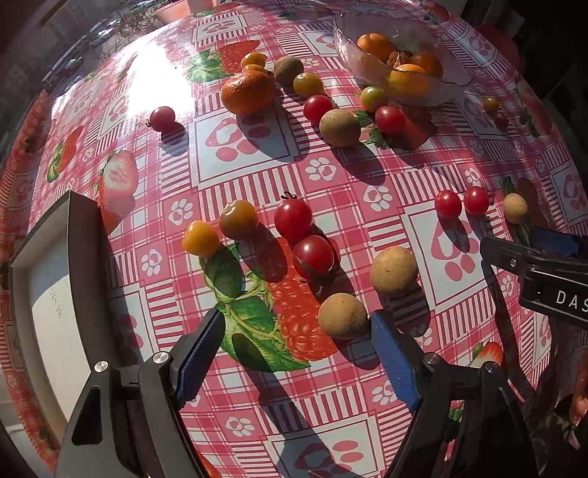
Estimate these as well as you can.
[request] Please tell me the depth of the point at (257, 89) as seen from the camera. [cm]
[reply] 12.5
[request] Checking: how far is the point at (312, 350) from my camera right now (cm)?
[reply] 12.4
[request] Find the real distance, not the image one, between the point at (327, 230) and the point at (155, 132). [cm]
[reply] 17.2
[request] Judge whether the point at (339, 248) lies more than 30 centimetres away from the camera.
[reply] No
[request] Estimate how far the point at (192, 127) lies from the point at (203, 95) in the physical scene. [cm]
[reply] 4.1
